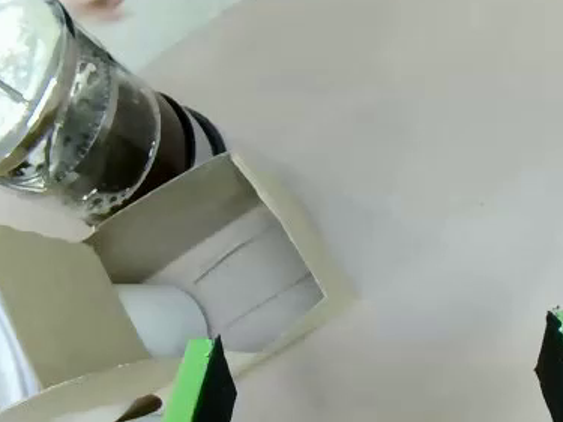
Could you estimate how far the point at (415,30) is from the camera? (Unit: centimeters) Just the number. 33.9
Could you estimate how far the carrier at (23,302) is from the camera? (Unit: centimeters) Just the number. 18.7
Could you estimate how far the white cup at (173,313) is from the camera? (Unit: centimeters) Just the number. 31.2
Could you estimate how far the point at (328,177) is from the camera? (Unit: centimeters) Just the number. 33.5
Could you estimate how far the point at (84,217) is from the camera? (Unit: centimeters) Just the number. 29.3
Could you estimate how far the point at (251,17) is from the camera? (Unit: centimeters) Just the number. 37.6
